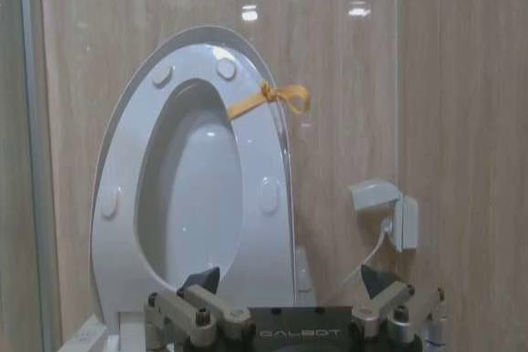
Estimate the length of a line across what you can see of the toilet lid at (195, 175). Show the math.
Physical size ≈ 34.0 cm
Edge pixels: (96, 181), (289, 171)
Apparent size = √((289 − 96)² + (181 − 171)²) = 193 px
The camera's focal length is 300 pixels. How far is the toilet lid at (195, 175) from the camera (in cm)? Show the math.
Depth = focal length × physical size ÷ apparent size = 300 × 34.0 ÷ 193 = 52.8 cm
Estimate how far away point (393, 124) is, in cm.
78.8
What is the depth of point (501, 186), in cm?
40.2
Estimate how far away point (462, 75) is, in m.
0.49
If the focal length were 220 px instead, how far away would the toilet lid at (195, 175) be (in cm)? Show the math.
Depth = focal length × physical size ÷ apparent size = 220 × 34.0 ÷ 193 = 38.8 cm
